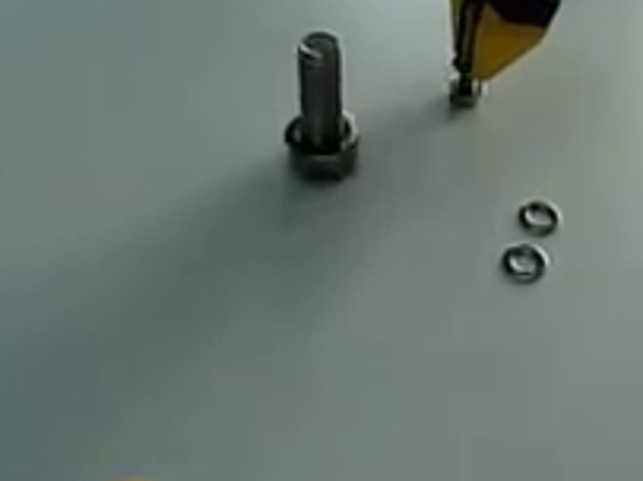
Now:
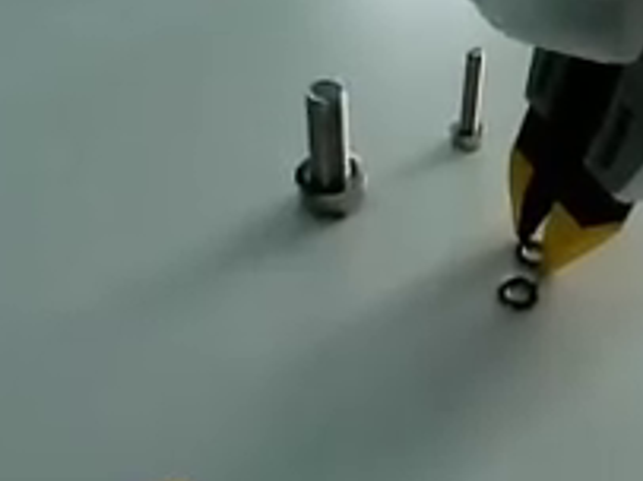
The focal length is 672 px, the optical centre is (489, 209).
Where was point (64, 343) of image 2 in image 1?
[38, 316]
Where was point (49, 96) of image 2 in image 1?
[24, 52]
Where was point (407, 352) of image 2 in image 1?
[406, 324]
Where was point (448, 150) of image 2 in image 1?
[444, 108]
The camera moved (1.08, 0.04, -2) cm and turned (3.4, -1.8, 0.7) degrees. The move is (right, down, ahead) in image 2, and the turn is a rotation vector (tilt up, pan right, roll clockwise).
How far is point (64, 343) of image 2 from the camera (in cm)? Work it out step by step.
Match in image 1: (38, 316)
Lens distortion: too large to triangulate
Depth ≈ 26.1 cm
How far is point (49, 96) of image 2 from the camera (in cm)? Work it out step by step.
Match in image 1: (24, 52)
Lens distortion: too large to triangulate
Depth ≈ 39.9 cm
